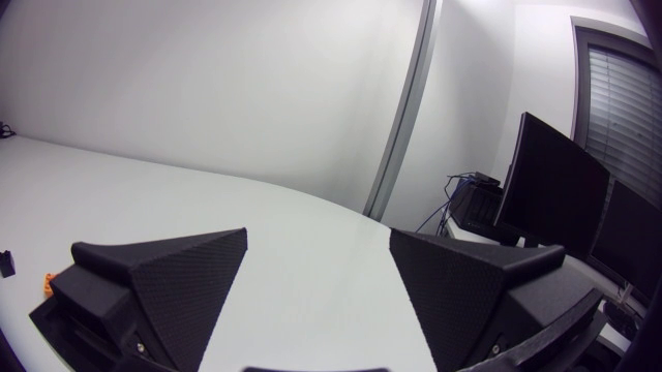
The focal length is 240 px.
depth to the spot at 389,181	72.0cm
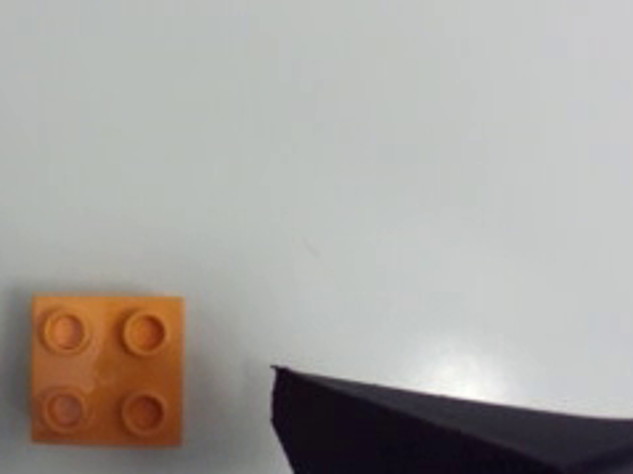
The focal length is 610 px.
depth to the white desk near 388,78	16.3cm
